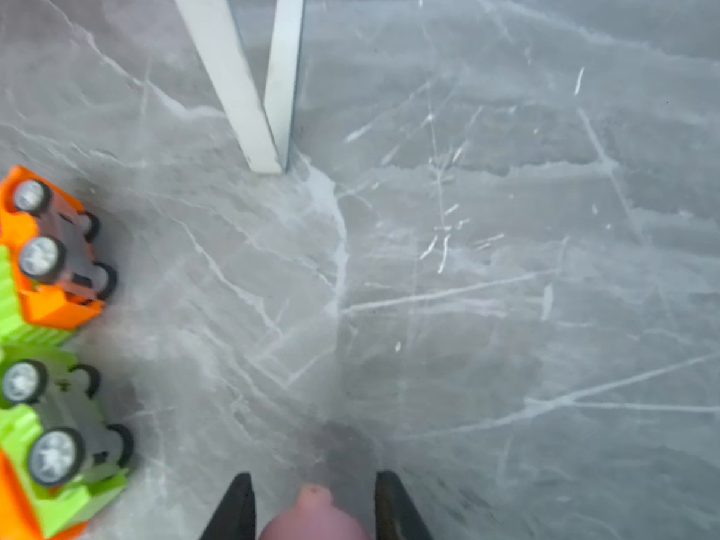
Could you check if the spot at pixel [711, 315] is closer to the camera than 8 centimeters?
No.
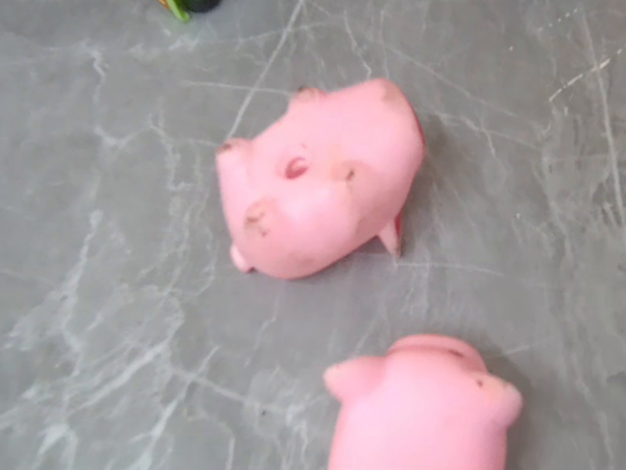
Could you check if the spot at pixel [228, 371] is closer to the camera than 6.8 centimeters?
No.
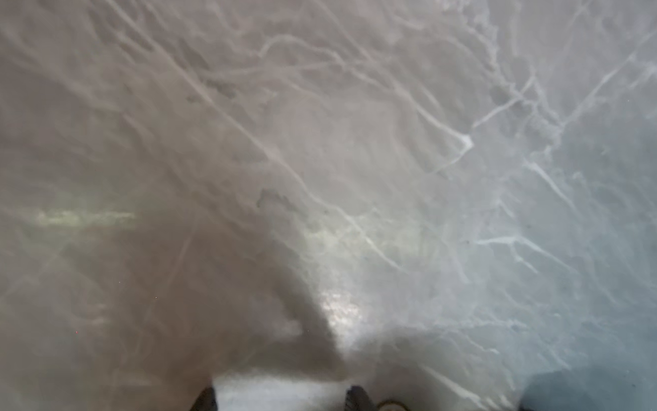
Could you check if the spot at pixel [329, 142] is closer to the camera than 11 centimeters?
Yes.
